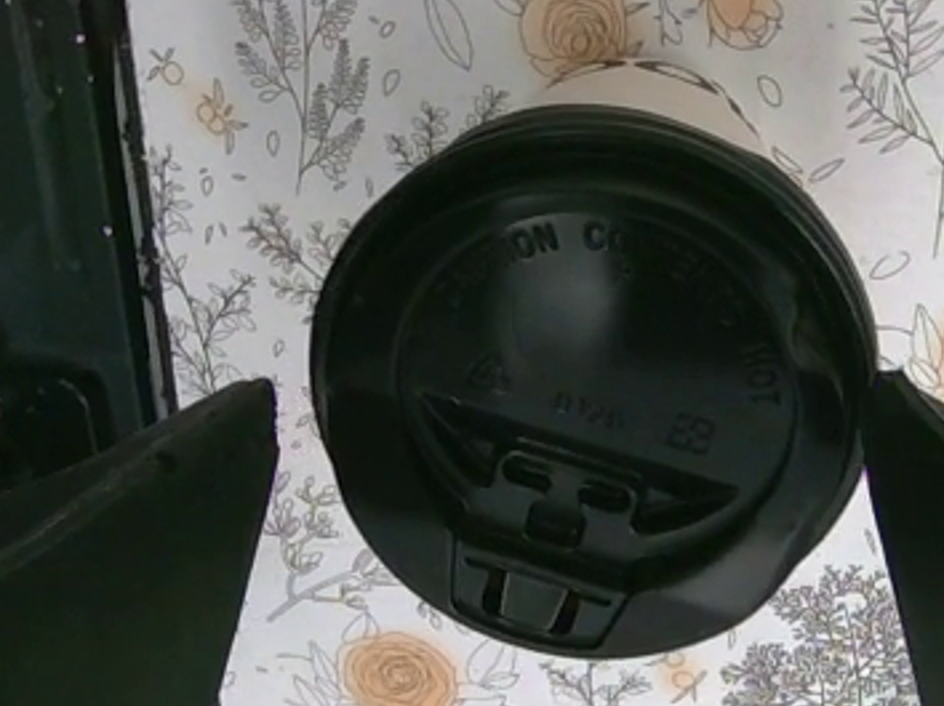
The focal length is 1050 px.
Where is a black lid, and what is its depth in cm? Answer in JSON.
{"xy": [596, 355], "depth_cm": 15.3}
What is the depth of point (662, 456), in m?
0.16
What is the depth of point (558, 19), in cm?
25.0
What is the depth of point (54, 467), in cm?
31.9
